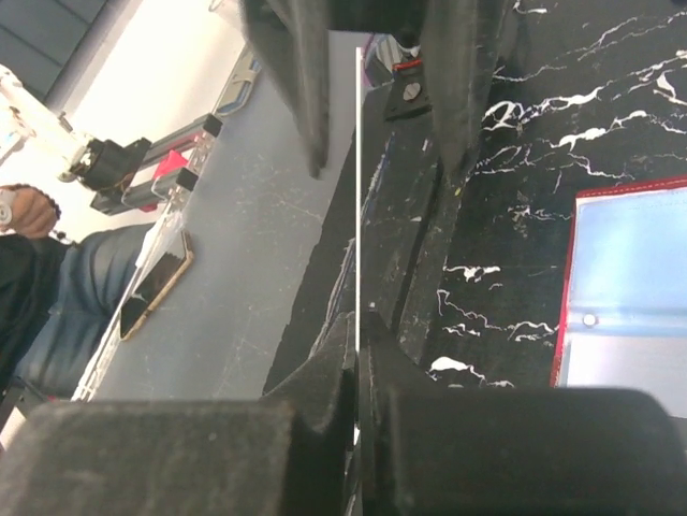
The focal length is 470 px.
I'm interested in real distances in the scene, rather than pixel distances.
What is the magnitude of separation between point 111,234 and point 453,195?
0.920 metres

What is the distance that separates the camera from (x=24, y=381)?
942 millimetres

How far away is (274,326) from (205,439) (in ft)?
1.351

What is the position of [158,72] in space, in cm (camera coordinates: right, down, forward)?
(-84.3, -84.5, 216.3)

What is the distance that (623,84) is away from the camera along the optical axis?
11.41 inches

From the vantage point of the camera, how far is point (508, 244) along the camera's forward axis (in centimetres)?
29.9

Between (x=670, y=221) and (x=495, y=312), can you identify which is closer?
(x=670, y=221)

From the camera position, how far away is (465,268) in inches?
12.36

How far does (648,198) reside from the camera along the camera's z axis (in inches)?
9.47

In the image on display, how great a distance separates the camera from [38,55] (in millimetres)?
1937

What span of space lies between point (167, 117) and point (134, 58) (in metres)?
0.317

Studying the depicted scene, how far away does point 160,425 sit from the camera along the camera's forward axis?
1.34 inches

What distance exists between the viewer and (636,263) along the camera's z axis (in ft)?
0.753

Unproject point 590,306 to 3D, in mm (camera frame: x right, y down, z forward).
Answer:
(130, 26, 236)

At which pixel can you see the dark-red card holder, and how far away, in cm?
[683,323], 20.4 cm

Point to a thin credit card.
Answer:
[357, 161]

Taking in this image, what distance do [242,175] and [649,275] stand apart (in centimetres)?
53.8

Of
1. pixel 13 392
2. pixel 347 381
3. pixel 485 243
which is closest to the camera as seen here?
pixel 347 381

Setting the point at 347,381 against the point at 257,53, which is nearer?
the point at 347,381
